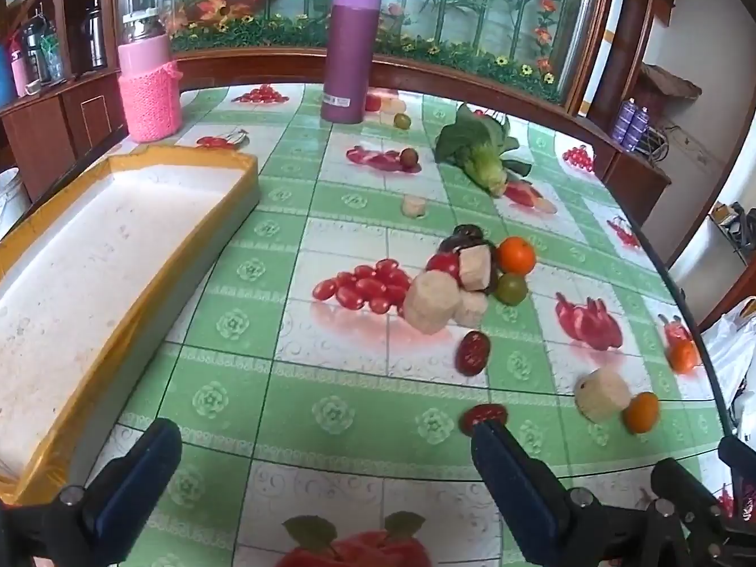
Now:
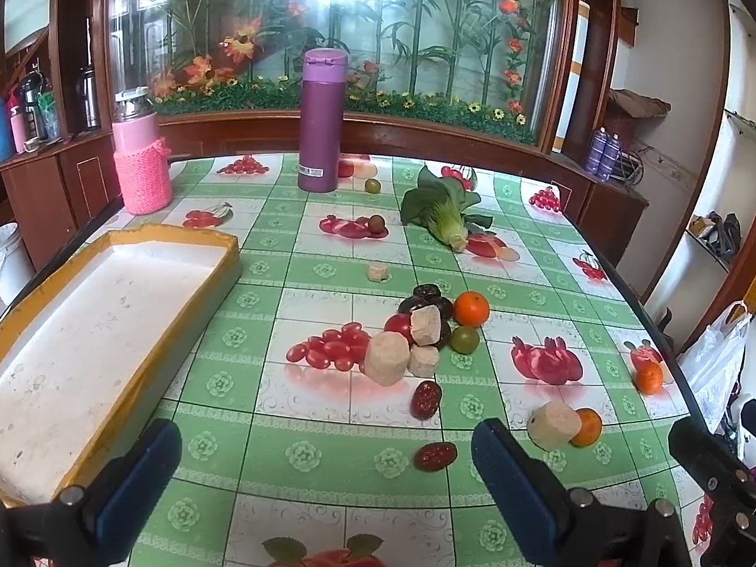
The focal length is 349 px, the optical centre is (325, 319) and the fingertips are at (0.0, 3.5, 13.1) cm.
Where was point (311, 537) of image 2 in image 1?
[342, 515]
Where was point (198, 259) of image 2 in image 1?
[211, 183]
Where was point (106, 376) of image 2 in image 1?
[98, 315]
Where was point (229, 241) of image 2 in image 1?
[247, 162]
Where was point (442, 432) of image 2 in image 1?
[489, 392]
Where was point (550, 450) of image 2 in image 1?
[595, 422]
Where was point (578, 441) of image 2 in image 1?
[628, 412]
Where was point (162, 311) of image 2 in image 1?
[166, 239]
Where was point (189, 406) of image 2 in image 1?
[195, 351]
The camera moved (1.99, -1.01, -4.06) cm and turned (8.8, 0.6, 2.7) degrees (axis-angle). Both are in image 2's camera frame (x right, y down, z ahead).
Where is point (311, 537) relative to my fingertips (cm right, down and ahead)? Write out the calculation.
In image 1: (342, 515)
Lens distortion: too large to triangulate
Depth ≈ 17.4 cm
Right of the camera ≈ -0.8 cm
Down from the camera ≈ 12.6 cm
From the fingertips = (right, down, depth) - fingertips = (-0.8, 12.6, 17.4) - (0.0, 3.5, 13.1) = (-0.8, 9.1, 4.3) cm
Between the fingers? no
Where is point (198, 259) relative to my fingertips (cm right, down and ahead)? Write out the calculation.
In image 1: (211, 183)
Lens distortion: too large to triangulate
Depth ≈ 34.3 cm
Right of the camera ≈ -13.2 cm
Down from the camera ≈ -6.3 cm
From the fingertips = (right, down, depth) - fingertips = (-13.2, -6.3, 34.3) - (0.0, 3.5, 13.1) = (-13.2, -9.8, 21.2) cm
Between the fingers? no
